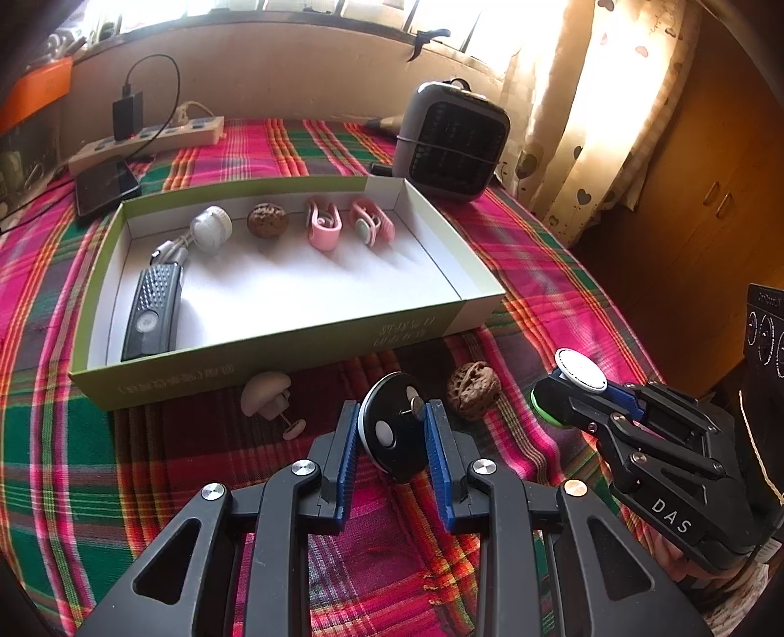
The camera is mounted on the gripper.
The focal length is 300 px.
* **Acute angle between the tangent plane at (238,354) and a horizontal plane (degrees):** 88 degrees
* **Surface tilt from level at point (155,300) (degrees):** 5 degrees
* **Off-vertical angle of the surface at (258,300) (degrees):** 90 degrees
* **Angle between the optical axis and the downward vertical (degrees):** 44 degrees
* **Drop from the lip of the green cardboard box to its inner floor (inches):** 1.4 inches
